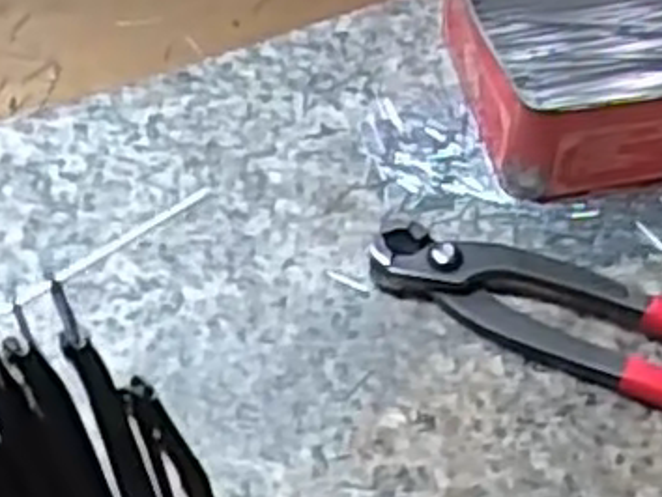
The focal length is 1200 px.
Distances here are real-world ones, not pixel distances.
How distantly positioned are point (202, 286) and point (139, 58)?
0.137m

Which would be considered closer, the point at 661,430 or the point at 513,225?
the point at 661,430

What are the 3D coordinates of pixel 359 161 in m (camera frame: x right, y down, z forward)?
(0.011, -0.032, 0.445)

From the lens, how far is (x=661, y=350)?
15.63 inches

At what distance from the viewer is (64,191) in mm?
438

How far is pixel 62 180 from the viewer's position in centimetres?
44.0

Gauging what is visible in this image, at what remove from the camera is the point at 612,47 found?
1.466ft

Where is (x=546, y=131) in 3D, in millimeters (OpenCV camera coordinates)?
(74, -40, 409)

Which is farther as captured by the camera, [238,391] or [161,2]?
[161,2]

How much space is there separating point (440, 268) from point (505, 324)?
2.9 centimetres

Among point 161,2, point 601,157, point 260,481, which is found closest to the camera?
point 260,481

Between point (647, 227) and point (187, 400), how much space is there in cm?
17.4

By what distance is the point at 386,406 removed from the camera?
38.6cm

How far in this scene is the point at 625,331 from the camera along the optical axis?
0.401 m

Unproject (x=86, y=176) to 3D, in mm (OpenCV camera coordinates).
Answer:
(-86, -25, 441)

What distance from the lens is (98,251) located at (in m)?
0.422

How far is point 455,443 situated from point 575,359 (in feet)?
0.164

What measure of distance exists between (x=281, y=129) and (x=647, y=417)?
0.172 meters

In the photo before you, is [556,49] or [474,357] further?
[556,49]

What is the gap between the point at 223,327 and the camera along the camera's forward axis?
40.4 centimetres

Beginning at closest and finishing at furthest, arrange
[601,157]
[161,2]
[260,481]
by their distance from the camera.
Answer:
1. [260,481]
2. [601,157]
3. [161,2]

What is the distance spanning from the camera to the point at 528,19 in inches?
17.72
